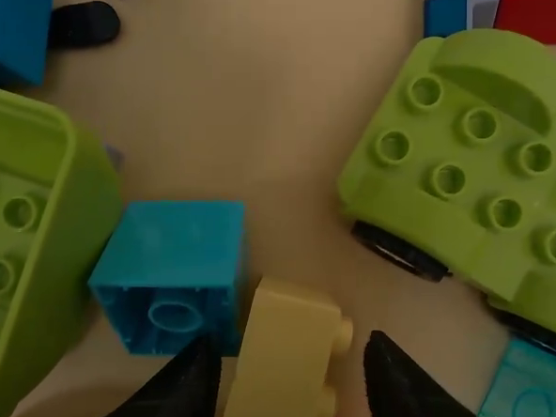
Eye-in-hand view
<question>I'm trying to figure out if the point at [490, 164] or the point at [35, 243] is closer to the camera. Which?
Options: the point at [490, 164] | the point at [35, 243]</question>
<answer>the point at [35, 243]</answer>
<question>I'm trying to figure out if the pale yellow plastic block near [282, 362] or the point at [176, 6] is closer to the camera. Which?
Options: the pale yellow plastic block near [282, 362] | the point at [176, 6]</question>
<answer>the pale yellow plastic block near [282, 362]</answer>
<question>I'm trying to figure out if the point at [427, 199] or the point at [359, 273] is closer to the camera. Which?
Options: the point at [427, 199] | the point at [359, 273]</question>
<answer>the point at [427, 199]</answer>
